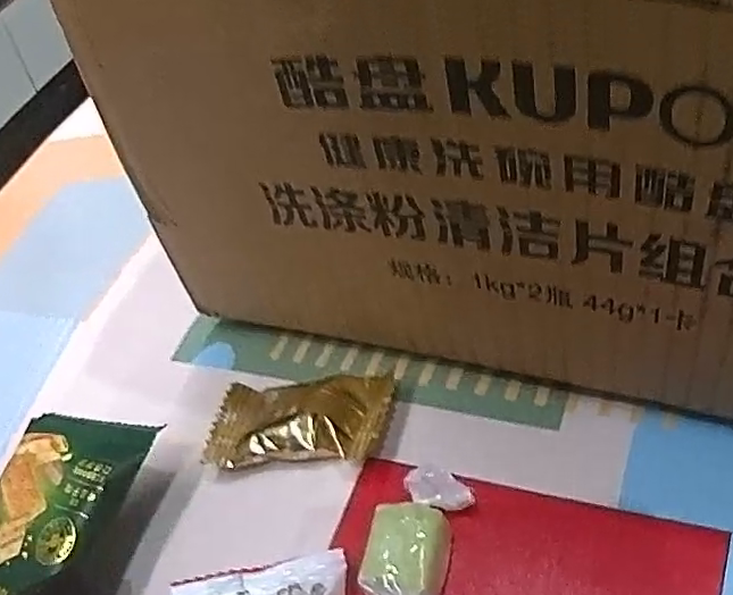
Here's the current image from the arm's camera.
(1) In this picture, how far from the camera is the surface at [203, 105]? Measure in centimetres.
Solution: 15.4
(2) Along the viewing direction, how far away is the surface at [25, 254]? Measure in centimetres.
Solution: 31.8
(3) What's the distance to the surface at [714, 18] from the camera position? Measure in centimetres.
Solution: 8.9
(4) From the camera, how far is the surface at [548, 383]? Measure in centimetres.
Solution: 18.0
(5) Which of these is closer to the viewer: the surface at [725, 550] or the surface at [91, 383]?
Solution: surface at [725, 550]
(6) I want to know how far the surface at [534, 198] is from the camera. Measure in centimetres.
Solution: 13.2
(7) Distance, the surface at [725, 550] to the surface at [548, 383]? Measure in centimetres.
Solution: 6.5
(8) Find the real distance, not the image one, between the surface at [91, 383] and the surface at [25, 254]. Measure in centimetres.
Solution: 12.0
